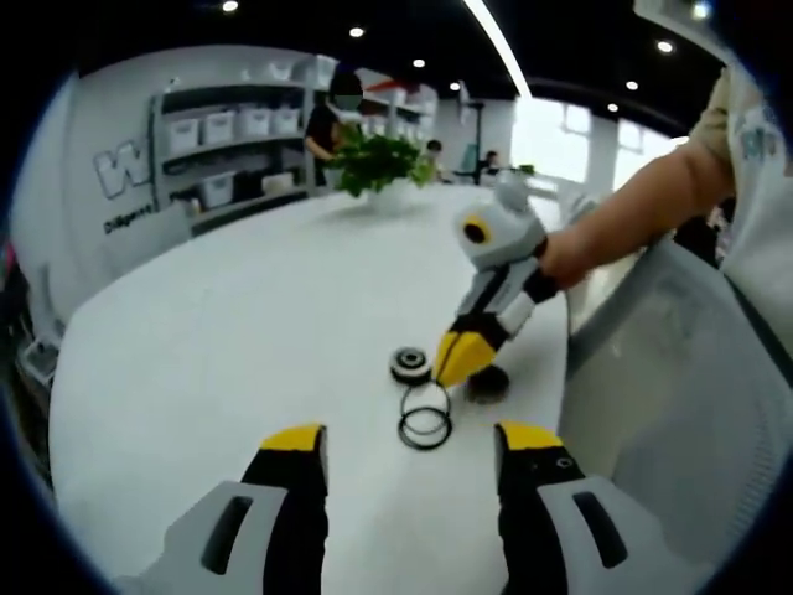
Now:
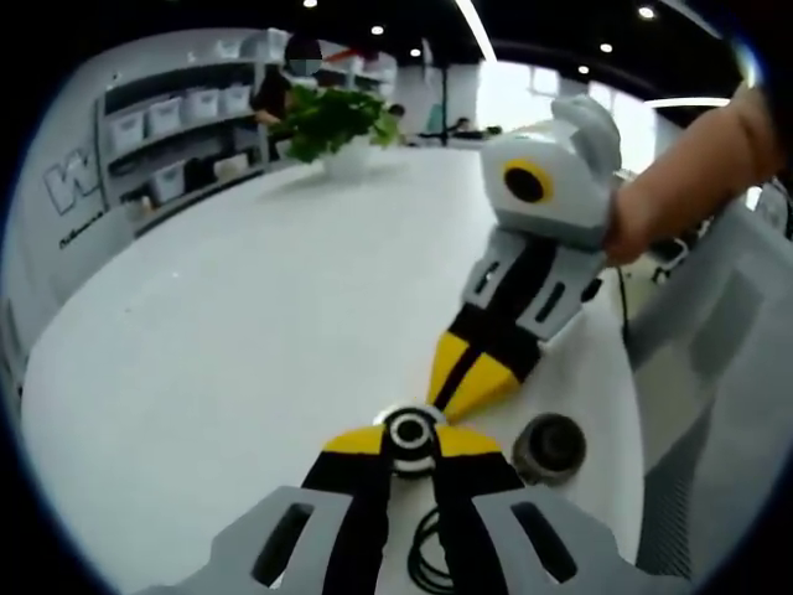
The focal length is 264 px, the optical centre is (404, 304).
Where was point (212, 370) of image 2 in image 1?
[293, 330]
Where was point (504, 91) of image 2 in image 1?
[538, 128]
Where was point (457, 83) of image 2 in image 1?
[493, 120]
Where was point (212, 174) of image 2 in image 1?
[260, 188]
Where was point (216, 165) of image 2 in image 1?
[263, 180]
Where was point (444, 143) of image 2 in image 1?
[476, 180]
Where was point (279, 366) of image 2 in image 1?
[340, 330]
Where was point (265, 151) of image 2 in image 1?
[311, 175]
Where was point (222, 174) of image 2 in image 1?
[269, 189]
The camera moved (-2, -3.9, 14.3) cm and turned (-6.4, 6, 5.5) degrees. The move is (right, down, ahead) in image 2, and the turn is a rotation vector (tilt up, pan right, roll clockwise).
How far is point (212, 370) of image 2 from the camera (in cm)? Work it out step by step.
In image 1: (293, 330)
Lens distortion: too large to triangulate
Estimated depth ≈ 16.8 cm
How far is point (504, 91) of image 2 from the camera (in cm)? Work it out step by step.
In image 1: (538, 128)
Lens distortion: too large to triangulate
Estimated depth ≈ 326.7 cm
